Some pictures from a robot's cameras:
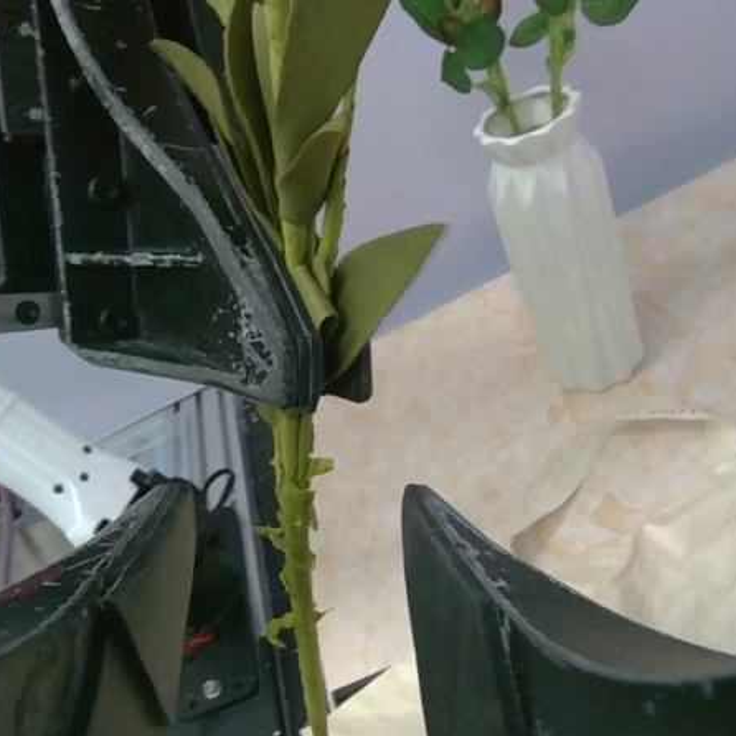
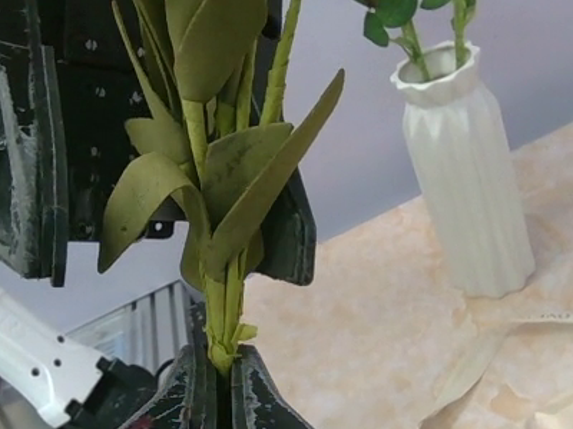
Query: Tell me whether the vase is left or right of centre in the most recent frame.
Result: Right.
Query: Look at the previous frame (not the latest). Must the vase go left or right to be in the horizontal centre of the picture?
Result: Left.
